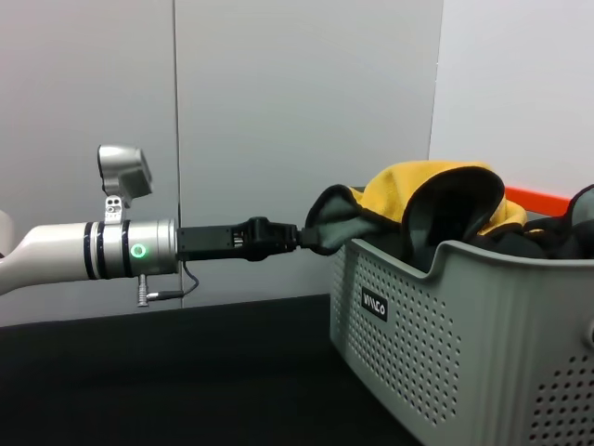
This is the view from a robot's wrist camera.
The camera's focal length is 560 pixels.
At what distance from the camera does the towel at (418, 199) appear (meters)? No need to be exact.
roughly 0.50 m

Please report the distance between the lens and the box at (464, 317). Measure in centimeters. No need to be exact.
roughly 42 cm

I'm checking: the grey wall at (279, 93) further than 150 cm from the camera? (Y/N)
N

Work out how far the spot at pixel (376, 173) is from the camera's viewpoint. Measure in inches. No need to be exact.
roughly 34 in

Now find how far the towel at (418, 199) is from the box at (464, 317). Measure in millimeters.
roughly 123 mm

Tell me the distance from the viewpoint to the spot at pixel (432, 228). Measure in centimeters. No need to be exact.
roughly 52 cm

